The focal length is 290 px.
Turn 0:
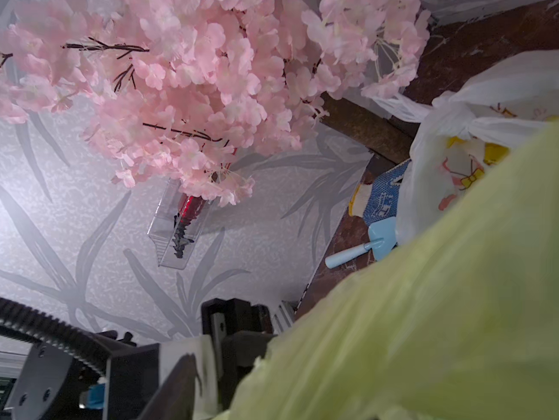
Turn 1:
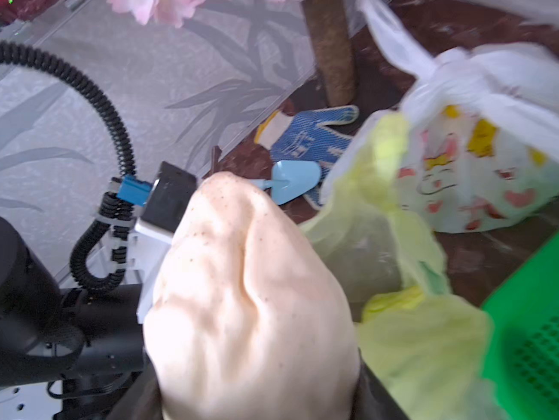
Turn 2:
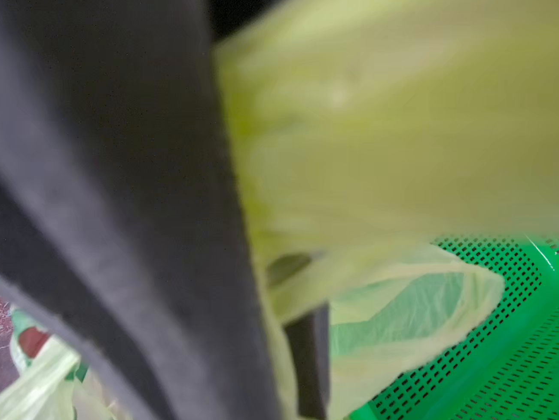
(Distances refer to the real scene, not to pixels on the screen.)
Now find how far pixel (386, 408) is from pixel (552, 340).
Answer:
7.5 inches
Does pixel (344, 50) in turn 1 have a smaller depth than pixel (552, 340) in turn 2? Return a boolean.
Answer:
false
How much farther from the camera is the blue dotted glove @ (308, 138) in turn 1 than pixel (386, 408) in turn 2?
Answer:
7.5 inches
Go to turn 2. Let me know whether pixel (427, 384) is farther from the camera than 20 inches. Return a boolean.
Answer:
false
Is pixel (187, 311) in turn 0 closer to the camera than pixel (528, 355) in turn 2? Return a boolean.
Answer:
false
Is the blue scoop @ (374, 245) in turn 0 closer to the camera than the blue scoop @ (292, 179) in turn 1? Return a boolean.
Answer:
false
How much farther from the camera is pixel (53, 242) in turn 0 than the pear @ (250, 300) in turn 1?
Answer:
19.6 inches
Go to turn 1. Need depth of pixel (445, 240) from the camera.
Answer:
14.9 inches
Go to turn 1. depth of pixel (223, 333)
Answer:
3.0 inches
